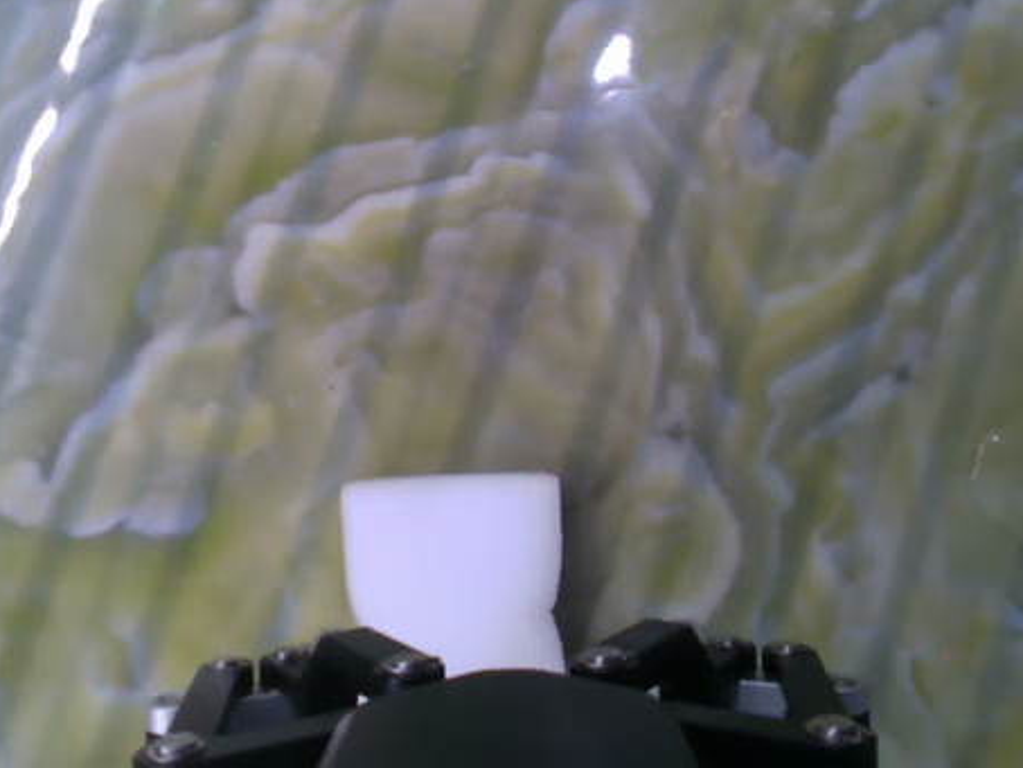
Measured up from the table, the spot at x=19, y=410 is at 0.00 metres.
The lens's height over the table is 0.35 metres.
